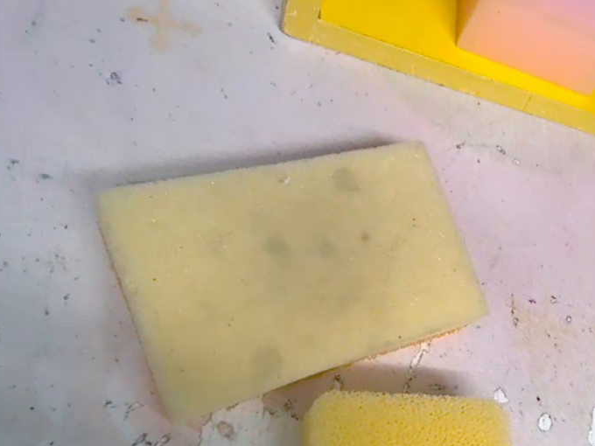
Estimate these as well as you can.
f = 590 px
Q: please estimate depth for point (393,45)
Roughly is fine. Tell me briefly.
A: I'd say 0.26 m.
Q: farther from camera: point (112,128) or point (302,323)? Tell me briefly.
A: Point (112,128), by depth.
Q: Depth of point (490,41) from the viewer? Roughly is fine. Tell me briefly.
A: Close to 0.26 m.
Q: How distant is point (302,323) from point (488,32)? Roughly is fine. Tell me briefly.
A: They're about 0.15 m apart.
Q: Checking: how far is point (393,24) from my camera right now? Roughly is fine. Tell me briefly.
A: Roughly 0.27 m.
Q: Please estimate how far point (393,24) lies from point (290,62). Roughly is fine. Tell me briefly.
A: Somewhere around 0.05 m.
